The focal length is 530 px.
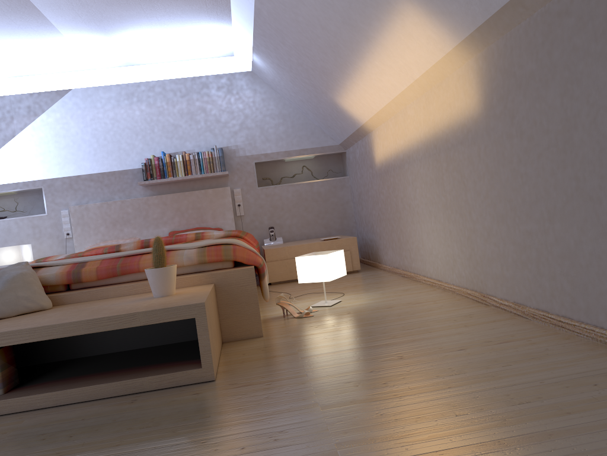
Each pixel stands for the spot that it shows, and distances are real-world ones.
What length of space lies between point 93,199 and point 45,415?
3.97 meters

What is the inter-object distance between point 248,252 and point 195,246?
30 centimetres

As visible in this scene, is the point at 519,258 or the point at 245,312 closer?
the point at 519,258

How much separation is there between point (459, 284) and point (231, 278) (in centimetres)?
137

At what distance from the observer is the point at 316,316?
9.96 feet

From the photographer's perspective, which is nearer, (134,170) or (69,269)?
(69,269)

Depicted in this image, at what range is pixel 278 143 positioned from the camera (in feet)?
18.7

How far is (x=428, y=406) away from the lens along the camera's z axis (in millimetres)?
1494

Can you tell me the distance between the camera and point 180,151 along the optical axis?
5592 millimetres

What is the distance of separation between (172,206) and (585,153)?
4345 mm

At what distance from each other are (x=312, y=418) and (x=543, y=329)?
1.14m

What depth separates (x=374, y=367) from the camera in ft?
6.30

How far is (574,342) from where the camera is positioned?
6.25ft

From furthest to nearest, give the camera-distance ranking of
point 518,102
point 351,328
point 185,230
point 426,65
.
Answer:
1. point 185,230
2. point 426,65
3. point 351,328
4. point 518,102

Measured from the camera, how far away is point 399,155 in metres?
3.91

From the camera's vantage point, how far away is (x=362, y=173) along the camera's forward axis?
203 inches

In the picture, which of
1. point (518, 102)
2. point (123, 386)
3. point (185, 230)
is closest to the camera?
point (123, 386)

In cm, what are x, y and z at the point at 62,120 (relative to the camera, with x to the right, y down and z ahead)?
(-250, -112, 546)

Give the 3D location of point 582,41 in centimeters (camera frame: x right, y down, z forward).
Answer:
(94, -63, 177)

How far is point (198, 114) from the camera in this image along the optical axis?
5611 millimetres

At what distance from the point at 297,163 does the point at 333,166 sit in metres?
0.41

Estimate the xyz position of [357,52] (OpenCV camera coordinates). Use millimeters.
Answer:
(350, -1143, 3429)

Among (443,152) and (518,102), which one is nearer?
(518,102)
